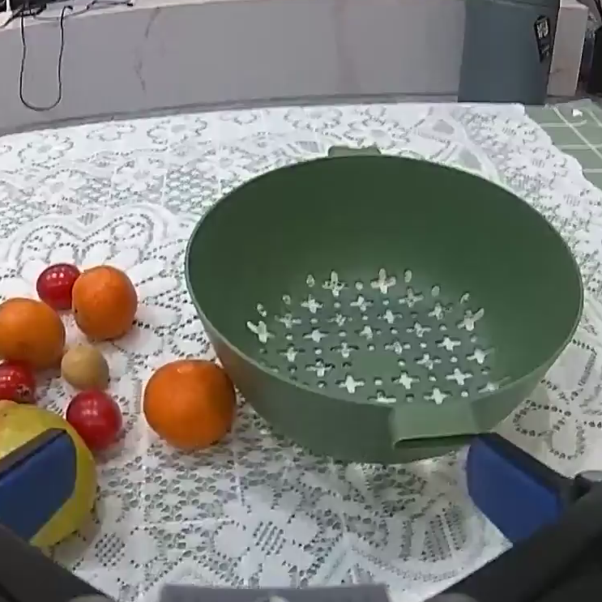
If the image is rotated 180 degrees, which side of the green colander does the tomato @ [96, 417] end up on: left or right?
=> right
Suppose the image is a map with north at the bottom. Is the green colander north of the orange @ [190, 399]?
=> no
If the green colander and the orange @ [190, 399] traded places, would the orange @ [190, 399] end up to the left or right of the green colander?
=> right
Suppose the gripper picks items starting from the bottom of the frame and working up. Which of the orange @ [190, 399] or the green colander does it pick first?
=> the orange
